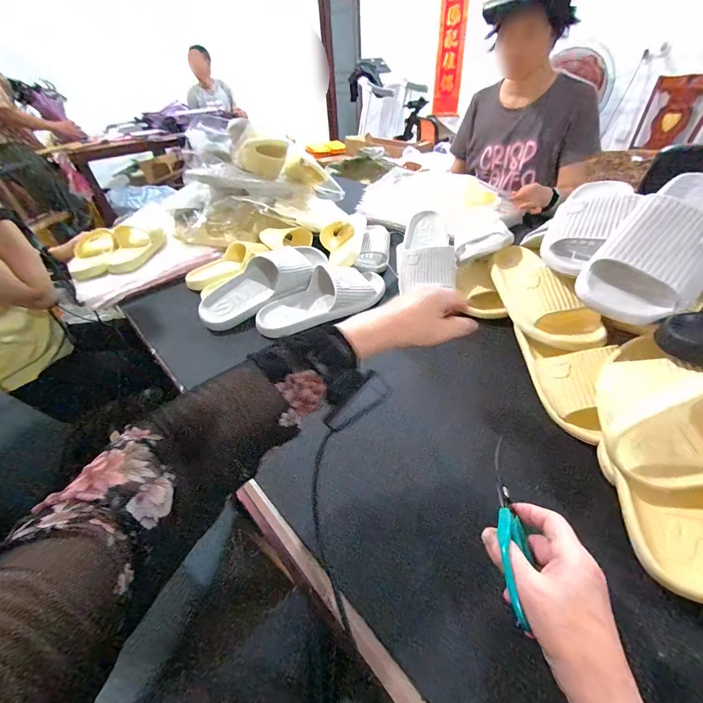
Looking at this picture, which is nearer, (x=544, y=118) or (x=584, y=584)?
(x=584, y=584)

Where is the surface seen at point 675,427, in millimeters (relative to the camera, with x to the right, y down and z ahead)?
(288, 68, 291)

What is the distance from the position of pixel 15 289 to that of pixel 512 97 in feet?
4.905

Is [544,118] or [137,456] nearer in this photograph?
[137,456]

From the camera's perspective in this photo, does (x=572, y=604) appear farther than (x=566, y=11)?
No

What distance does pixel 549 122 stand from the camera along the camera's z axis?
3.351 ft

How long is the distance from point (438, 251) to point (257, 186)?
525mm

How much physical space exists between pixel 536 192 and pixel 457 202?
0.680ft

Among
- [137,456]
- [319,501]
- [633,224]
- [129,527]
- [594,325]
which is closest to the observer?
[129,527]

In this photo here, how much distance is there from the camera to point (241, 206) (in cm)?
83.4

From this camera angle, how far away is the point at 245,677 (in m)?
0.314

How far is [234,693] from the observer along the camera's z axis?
306 millimetres

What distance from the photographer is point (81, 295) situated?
748mm

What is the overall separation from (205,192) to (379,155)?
116.5cm

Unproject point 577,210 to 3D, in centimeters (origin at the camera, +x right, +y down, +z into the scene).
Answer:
(33.5, -20.9, 48.6)

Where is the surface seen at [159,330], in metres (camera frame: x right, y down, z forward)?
(-0.461, -0.051, 0.784)

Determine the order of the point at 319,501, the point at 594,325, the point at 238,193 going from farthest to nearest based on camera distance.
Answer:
the point at 238,193 → the point at 594,325 → the point at 319,501

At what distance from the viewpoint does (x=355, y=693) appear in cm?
32.6

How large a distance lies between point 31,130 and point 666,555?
120.86 inches

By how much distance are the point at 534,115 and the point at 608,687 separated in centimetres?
135.0

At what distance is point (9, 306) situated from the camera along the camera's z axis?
79.4 cm

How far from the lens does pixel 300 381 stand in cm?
28.8

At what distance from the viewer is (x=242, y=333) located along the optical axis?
0.636 meters
